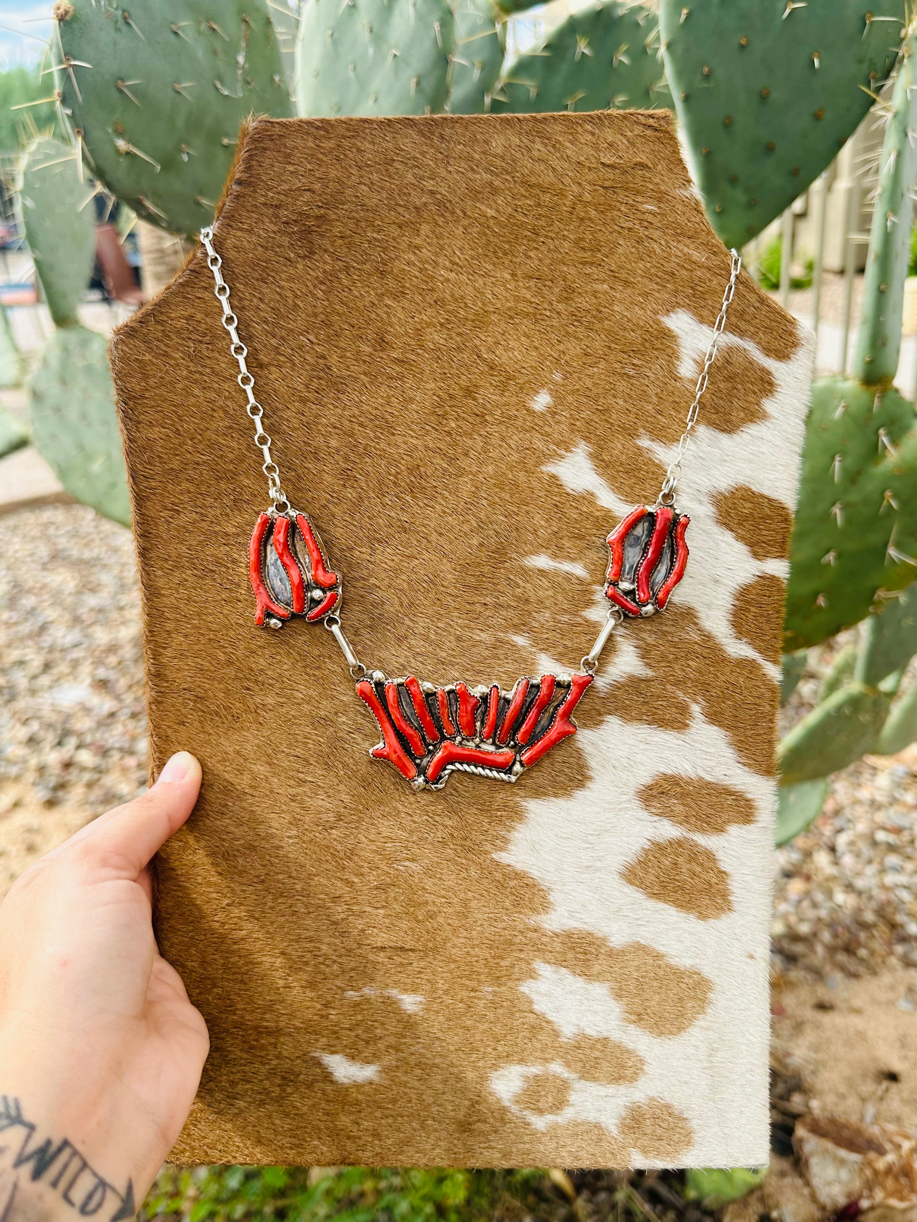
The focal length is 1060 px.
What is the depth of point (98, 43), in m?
0.47
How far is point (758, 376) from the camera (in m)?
0.39
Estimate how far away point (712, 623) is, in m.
0.39
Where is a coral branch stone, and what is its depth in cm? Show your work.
Location: (646, 559)
Endpoints: (627, 615), (664, 505)
Apparent span = √((664 - 627)² + (615 - 505)²) = 116 px
True span ≈ 4.2 cm
Depth = focal length × true span / apparent span = 1060 × 4.2 / 116 = 38.4 cm
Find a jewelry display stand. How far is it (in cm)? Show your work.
Location: (465, 566)
Endpoints: (450, 119), (487, 1160)
Apparent span = √((487 - 450)² + (1160 - 119)²) = 1042 px
True span ≈ 38.0 cm
Depth = focal length × true span / apparent span = 1060 × 38.0 / 1042 = 38.7 cm
